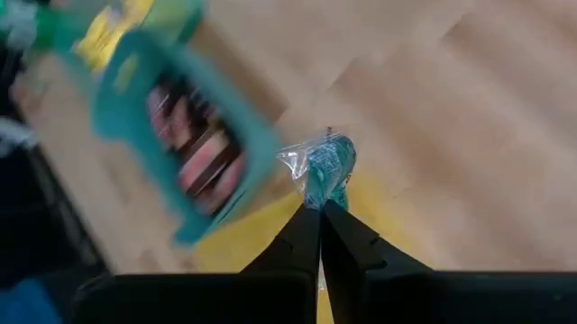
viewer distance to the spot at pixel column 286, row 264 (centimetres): 6.1
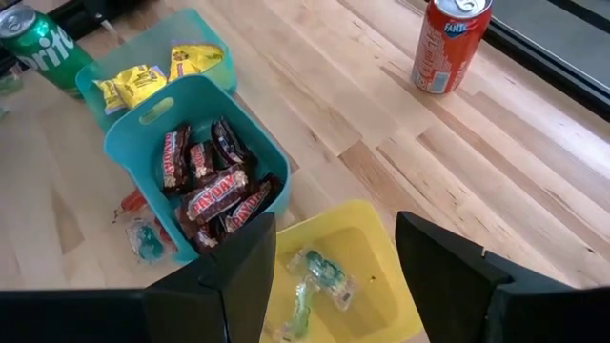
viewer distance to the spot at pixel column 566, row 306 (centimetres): 4.3
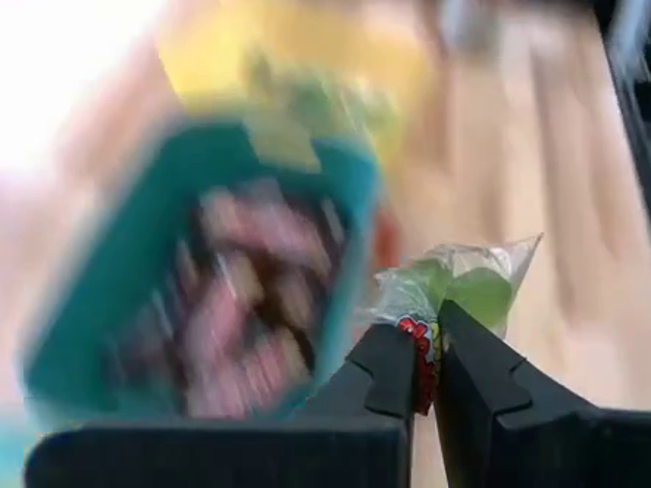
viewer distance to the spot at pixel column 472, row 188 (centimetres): 40.1
